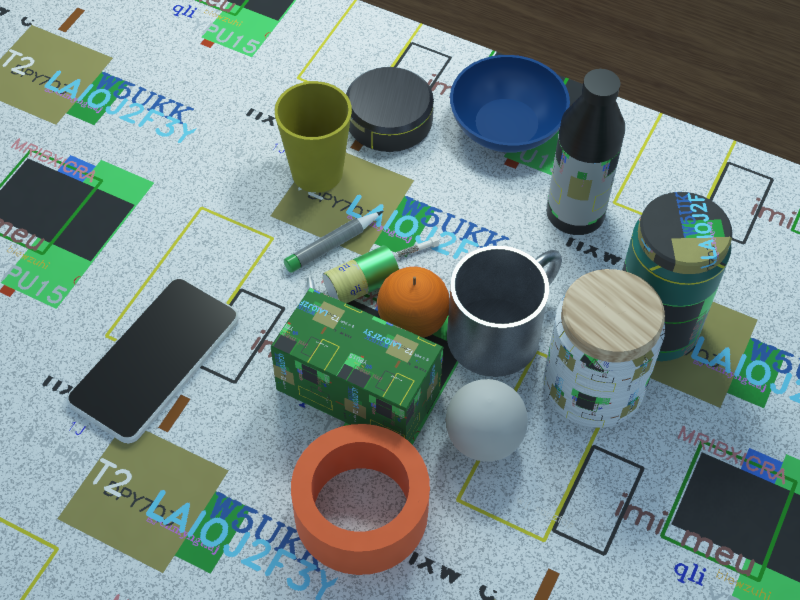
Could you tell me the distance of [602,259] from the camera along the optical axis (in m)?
1.191

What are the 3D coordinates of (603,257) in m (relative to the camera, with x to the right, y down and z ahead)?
(0.186, -0.039, 1.192)

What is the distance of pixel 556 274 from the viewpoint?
1.141m

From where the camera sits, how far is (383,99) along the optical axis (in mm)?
1247

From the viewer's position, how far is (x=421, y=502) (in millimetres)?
1006

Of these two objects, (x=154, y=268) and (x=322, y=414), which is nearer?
(x=322, y=414)

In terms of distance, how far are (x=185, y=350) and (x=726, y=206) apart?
0.518 metres

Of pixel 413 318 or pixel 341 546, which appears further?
pixel 413 318

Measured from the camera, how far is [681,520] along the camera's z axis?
1052 millimetres

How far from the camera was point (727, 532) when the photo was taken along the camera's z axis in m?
1.047

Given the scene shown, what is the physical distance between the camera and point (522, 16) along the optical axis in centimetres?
264.1

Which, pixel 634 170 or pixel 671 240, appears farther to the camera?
pixel 634 170

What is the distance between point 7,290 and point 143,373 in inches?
6.28

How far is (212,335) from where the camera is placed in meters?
1.133

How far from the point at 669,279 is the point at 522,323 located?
0.400ft

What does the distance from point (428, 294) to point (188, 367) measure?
21.4 centimetres

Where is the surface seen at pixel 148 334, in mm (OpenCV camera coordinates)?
(-218, 30, 1133)

